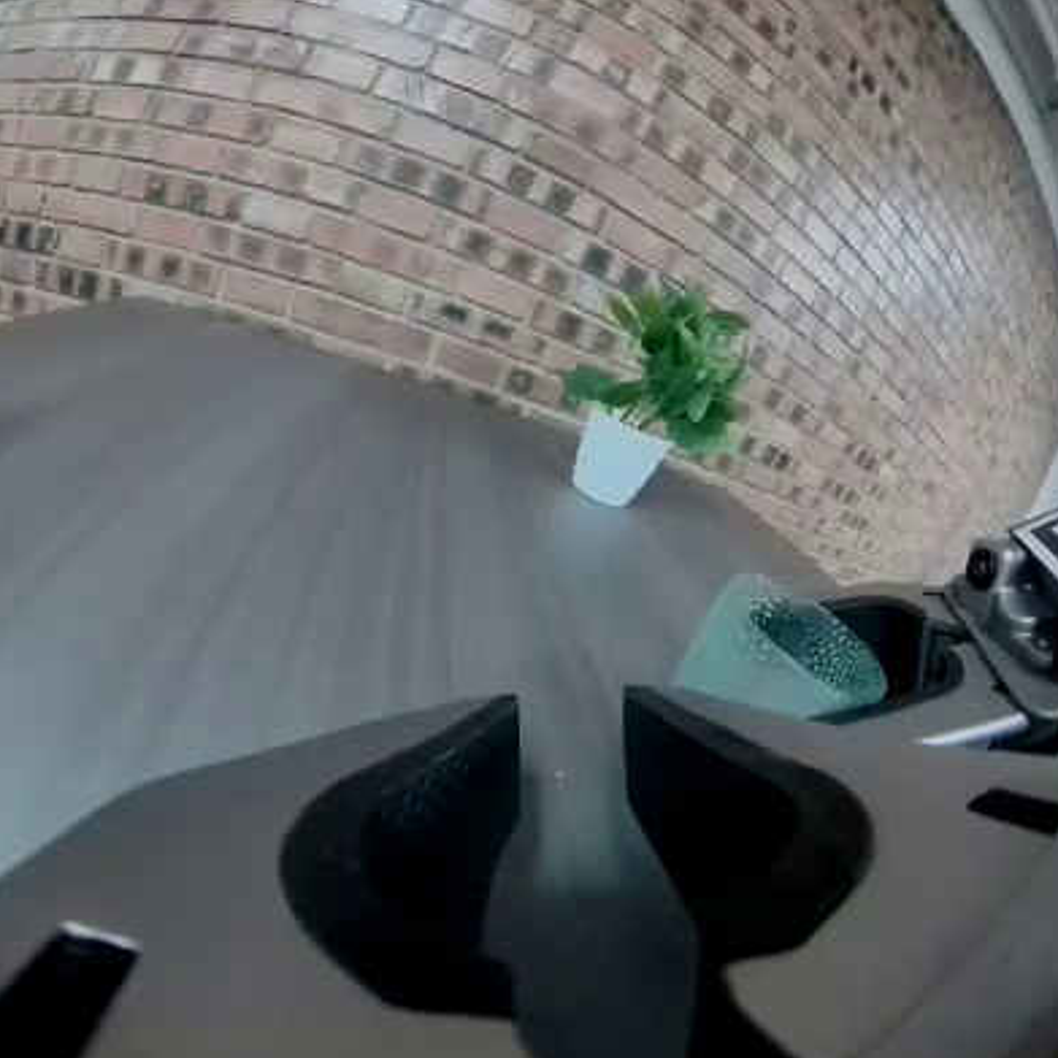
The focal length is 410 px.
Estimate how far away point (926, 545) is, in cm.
145.9
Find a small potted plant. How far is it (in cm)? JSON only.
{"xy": [688, 380], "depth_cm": 41.2}
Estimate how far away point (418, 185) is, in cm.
50.4
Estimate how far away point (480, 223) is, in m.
0.555
